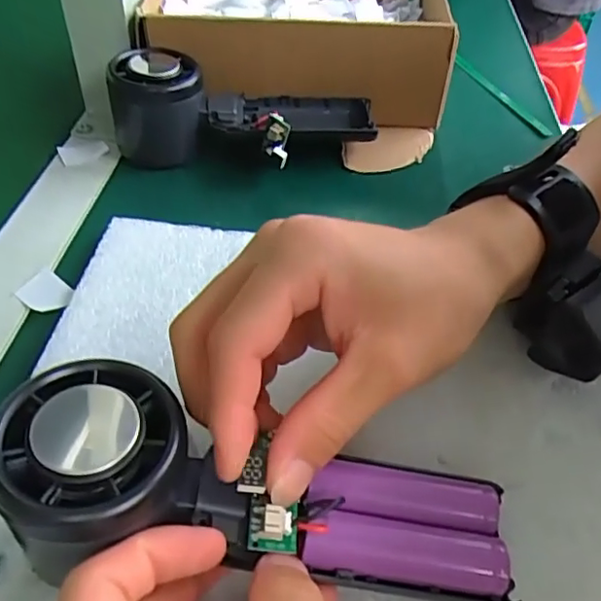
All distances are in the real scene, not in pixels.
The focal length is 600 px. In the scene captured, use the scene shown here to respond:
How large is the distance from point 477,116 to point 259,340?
33.9cm

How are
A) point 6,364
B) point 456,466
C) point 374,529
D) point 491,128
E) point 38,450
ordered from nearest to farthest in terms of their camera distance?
point 38,450, point 374,529, point 456,466, point 6,364, point 491,128

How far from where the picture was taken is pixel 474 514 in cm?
20.0

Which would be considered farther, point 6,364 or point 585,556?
point 6,364

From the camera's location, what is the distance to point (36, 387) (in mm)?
180

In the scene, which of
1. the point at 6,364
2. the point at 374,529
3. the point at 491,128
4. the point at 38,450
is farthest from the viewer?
the point at 491,128

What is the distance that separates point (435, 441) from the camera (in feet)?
0.782

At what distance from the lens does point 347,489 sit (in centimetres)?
19.8

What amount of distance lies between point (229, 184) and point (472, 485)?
0.799ft

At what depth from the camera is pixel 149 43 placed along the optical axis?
37.8 centimetres

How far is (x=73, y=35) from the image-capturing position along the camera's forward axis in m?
0.385

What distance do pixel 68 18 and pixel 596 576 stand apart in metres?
0.405

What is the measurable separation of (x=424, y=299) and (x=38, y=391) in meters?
0.123

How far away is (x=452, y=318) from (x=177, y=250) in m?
0.160

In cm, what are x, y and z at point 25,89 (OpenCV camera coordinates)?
(-26.2, -20.1, 56.9)

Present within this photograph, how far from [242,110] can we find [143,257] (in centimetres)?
13.8

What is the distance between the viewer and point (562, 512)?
220 millimetres

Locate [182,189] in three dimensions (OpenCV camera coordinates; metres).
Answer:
(-0.075, -0.071, 0.380)

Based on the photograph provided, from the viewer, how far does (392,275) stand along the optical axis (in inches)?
7.33

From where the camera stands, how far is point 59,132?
0.622 metres

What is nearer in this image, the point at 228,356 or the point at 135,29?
the point at 228,356

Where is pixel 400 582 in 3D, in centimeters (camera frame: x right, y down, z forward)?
(3.1, 8.7, 18.6)
